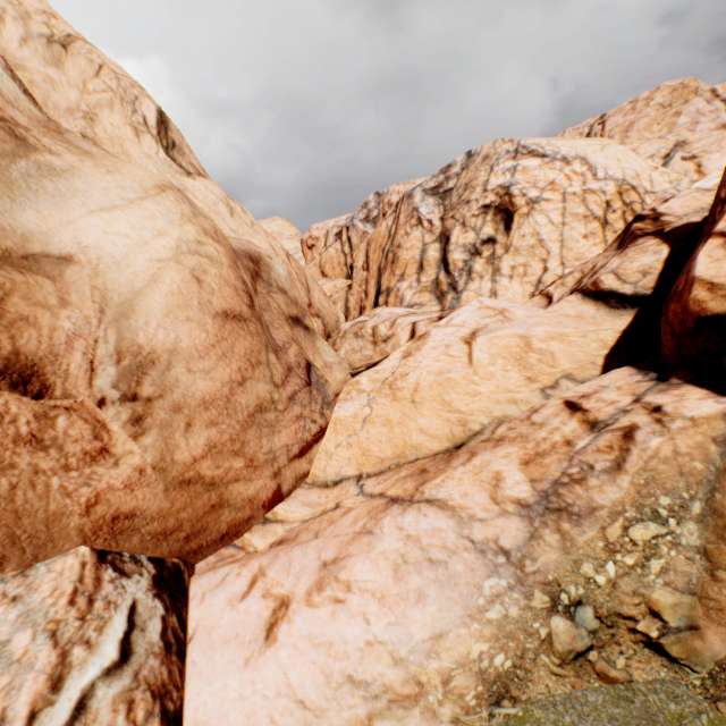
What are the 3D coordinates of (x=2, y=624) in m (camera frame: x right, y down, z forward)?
(-4.13, 3.00, 4.16)

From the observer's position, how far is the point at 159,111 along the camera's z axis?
1366cm

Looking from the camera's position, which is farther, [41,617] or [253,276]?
[253,276]

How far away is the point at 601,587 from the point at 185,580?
6596mm

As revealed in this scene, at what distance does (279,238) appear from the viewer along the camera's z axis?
2092 inches

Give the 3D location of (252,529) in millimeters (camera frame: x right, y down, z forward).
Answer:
(-2368, 3559, 7773)

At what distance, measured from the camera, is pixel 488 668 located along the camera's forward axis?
4883 mm

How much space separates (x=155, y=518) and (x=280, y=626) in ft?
8.64

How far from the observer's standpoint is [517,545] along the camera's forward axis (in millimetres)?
5312

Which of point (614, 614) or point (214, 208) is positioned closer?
point (614, 614)

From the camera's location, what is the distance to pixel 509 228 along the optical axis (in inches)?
794

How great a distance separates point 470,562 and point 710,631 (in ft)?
9.88

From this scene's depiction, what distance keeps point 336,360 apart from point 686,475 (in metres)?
8.85

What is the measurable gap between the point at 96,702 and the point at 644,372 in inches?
360

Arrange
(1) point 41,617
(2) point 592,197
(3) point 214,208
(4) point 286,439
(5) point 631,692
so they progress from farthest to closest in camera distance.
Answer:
1. (2) point 592,197
2. (3) point 214,208
3. (4) point 286,439
4. (5) point 631,692
5. (1) point 41,617

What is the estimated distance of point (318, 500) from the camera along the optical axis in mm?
8461

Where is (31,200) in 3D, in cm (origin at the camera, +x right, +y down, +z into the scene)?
(-510, -250, 557)

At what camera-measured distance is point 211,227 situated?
737 cm

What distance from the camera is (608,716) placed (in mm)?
4641

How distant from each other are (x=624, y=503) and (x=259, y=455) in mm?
6289

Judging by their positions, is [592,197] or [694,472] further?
[592,197]

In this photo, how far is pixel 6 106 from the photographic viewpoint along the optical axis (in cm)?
575

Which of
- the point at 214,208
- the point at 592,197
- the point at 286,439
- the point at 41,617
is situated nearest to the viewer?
the point at 41,617
